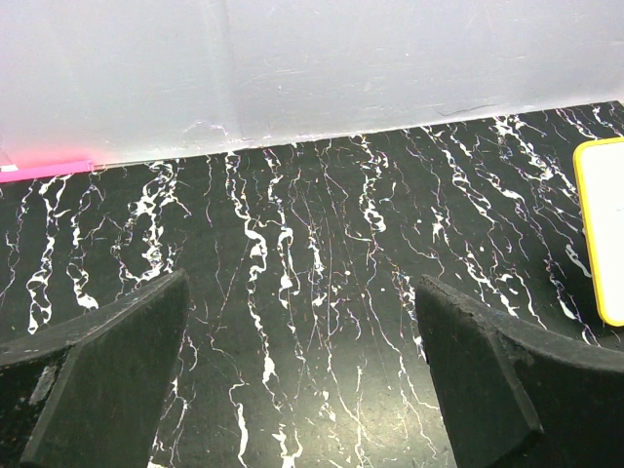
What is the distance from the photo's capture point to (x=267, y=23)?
0.495 metres

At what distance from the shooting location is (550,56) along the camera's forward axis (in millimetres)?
612

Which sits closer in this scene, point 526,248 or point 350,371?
point 350,371

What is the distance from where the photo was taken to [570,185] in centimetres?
58.2

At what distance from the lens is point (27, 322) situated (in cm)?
44.7

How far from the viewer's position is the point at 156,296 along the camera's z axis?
0.116 metres

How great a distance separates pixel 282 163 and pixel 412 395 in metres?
0.378

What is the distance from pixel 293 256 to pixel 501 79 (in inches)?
18.26

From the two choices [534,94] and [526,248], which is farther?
[534,94]

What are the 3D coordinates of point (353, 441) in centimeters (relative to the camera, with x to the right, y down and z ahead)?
(4.9, 20.5, 38.1)

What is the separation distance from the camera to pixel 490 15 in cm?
54.0

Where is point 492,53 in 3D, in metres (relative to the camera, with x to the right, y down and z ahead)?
(0.292, -0.285, 0.588)

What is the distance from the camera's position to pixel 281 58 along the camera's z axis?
0.533 metres

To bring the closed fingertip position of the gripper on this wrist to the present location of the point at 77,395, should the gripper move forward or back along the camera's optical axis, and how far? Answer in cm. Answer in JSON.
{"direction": "back", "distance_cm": 7.4}

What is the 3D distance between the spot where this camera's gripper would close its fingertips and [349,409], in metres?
0.300

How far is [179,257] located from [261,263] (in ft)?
0.356

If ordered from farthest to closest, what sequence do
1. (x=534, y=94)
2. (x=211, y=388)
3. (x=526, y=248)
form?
(x=534, y=94) > (x=526, y=248) > (x=211, y=388)

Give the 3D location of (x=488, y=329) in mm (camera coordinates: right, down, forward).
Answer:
(45, 22, 92)

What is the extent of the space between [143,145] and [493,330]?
0.615 meters

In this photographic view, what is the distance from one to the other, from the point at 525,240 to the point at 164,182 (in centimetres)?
52.6

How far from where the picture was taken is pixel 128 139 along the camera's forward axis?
59.0 cm

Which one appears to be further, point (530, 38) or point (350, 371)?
point (530, 38)

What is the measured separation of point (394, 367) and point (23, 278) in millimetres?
470

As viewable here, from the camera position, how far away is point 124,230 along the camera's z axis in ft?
1.725

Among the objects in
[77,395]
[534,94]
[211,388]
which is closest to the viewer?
[77,395]

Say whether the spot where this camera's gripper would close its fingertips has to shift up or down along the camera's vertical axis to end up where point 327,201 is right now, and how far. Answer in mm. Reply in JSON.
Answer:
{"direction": "up", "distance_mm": 70}

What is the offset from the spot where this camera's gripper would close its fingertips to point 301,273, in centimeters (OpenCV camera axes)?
(-0.2, 2.8, 34.1)
